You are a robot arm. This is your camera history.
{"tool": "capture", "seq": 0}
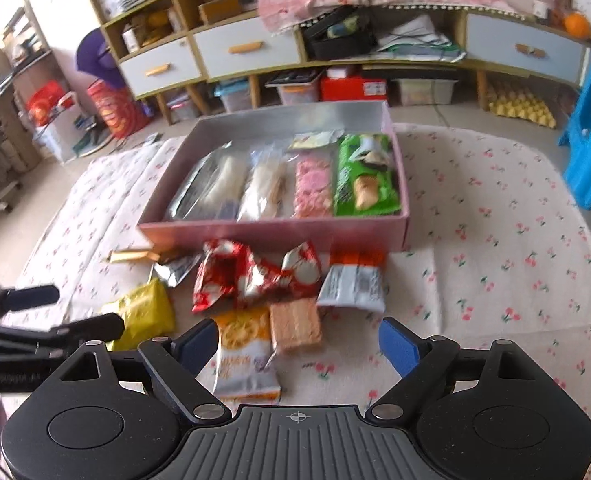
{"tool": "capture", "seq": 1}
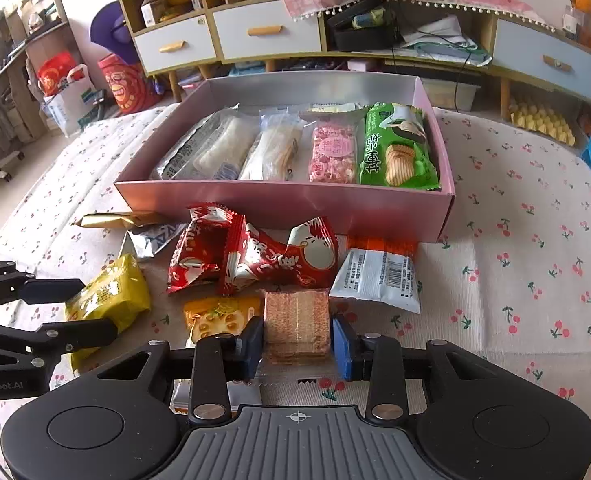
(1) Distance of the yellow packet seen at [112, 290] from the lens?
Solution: 6.4 inches
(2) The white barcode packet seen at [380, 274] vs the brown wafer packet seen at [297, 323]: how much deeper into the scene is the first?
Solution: 1.5 inches
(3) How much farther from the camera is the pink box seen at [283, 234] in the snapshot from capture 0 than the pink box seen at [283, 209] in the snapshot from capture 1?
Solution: 2.0 inches
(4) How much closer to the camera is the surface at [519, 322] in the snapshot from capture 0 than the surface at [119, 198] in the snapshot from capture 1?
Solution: 3.3 inches
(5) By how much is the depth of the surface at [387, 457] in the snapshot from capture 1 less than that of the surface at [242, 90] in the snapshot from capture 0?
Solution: 38.8 inches
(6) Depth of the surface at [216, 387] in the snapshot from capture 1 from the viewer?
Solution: 2.5 inches
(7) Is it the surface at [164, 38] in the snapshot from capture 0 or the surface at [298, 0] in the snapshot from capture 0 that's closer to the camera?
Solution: the surface at [298, 0] in the snapshot from capture 0
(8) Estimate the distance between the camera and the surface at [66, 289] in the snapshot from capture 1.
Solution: 6.8 inches
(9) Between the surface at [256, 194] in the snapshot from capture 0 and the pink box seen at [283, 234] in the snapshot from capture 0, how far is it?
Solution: 2.6 inches
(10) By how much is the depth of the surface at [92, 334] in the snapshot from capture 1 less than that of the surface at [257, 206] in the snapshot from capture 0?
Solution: 5.3 inches
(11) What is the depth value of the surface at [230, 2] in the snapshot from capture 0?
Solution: 30.1 inches
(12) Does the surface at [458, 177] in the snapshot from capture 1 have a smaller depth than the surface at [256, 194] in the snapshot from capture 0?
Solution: yes
